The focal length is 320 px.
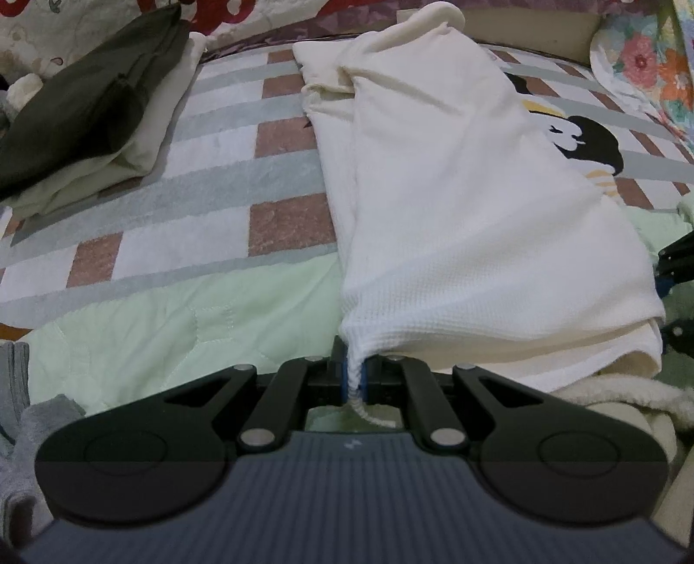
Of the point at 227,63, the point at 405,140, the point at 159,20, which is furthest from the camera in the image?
the point at 227,63

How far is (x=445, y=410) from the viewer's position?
0.229 ft

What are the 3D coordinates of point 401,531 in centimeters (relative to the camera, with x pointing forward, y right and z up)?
(3.6, 0.8, -3.8)

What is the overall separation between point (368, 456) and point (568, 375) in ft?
0.449

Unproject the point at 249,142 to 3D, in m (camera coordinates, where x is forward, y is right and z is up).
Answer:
(0.324, -0.109, 0.140)

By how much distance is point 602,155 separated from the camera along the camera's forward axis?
32.4cm

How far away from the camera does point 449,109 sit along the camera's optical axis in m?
0.303

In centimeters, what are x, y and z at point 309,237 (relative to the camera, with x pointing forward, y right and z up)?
(25.2, -3.1, 2.6)

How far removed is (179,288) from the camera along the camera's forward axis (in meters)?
0.212

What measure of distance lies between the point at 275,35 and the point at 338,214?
0.494 meters

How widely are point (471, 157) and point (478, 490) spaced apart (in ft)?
0.862

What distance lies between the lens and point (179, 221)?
0.266m

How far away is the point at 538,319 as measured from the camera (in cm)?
14.0

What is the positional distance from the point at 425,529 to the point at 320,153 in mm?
306

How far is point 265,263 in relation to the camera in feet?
0.788

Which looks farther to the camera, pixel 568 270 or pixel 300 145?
pixel 300 145

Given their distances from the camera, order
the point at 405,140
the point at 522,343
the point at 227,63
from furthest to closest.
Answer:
the point at 227,63
the point at 405,140
the point at 522,343

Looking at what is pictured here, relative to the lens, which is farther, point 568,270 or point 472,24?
point 472,24

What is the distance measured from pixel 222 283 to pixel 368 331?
12.3 cm

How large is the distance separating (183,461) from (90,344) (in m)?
0.205

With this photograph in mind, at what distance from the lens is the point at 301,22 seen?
480 mm

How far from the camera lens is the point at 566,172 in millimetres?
249

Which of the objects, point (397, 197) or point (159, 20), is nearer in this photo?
point (397, 197)
